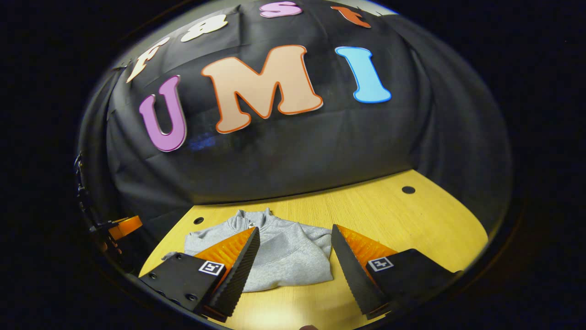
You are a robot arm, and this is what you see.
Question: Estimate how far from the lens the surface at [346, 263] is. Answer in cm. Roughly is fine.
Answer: It's 9 cm away.

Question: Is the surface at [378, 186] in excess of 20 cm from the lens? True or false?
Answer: True.

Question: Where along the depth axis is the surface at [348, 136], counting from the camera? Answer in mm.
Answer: It's 475 mm away.

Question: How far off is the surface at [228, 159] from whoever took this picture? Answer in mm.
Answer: The depth is 492 mm.

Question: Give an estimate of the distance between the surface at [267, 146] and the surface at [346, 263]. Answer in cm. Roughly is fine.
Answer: Close to 45 cm.

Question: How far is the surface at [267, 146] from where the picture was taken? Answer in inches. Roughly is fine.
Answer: The depth is 19 in.

